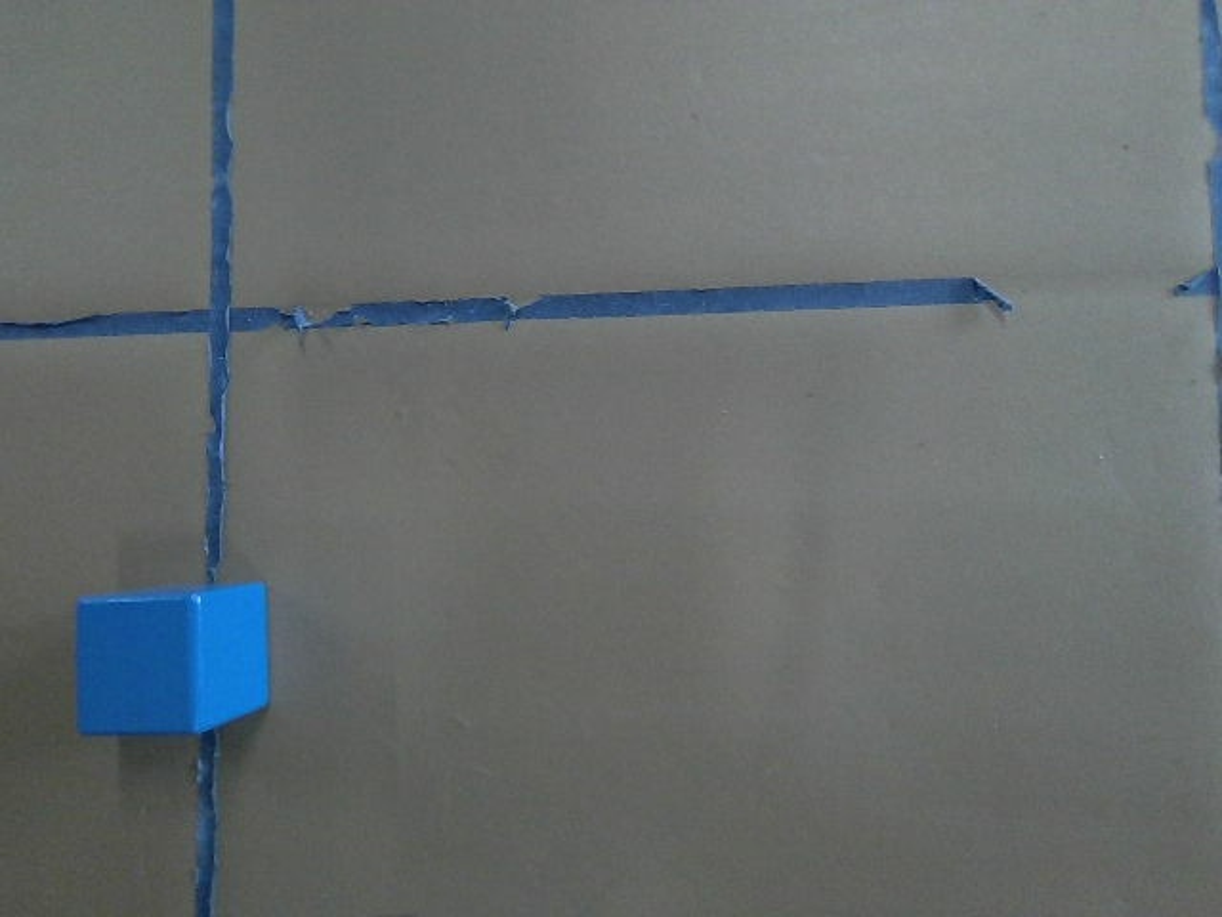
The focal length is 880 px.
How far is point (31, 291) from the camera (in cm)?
38.5
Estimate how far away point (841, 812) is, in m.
0.329
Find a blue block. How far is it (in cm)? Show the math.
Position in the image: (172, 660)
Edges: (170, 590), (174, 733)
Span in the image = √((174 - 170)² + (733 - 590)²) = 143 px
Actual span ≈ 5.1 cm
Distance from the camera = focal length · actual span / span in the image = 880 · 5.1 / 143 = 31.4 cm
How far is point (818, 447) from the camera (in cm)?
33.8
